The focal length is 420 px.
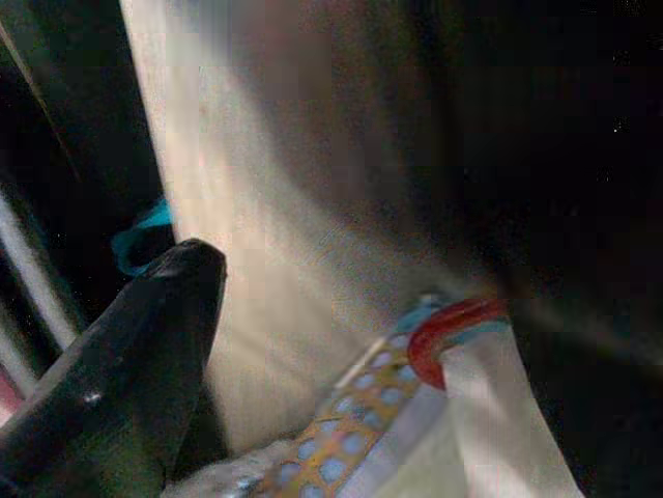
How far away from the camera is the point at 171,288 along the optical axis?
2.79 inches

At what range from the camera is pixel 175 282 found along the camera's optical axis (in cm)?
7.3

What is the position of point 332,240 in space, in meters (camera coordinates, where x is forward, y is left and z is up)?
(0.448, 0.000, 0.004)

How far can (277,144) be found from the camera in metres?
0.35

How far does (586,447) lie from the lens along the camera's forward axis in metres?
0.07

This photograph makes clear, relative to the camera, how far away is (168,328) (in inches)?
2.61

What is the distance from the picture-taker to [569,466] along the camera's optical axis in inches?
2.90

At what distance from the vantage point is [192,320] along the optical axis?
0.07 metres

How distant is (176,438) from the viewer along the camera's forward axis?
7.1 centimetres

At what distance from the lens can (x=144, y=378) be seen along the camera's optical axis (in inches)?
2.35
